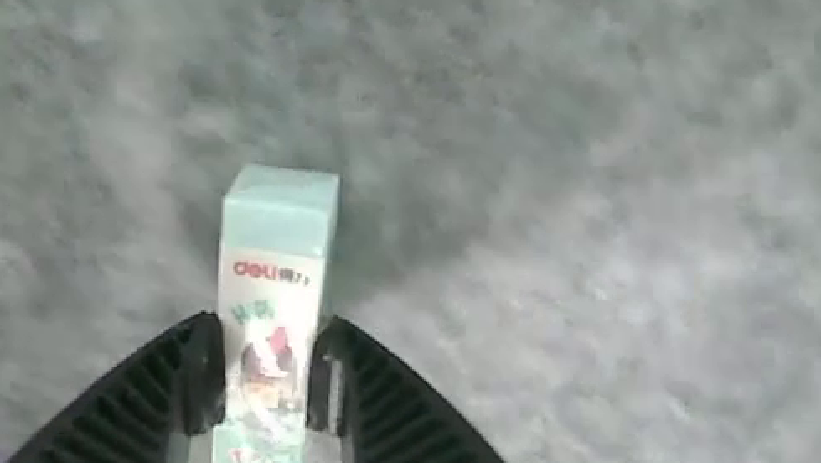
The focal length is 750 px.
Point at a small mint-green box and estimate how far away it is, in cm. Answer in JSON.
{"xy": [280, 212], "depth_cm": 10.9}
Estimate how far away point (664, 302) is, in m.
0.133
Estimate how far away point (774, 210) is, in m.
0.126
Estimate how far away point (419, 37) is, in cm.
11.5
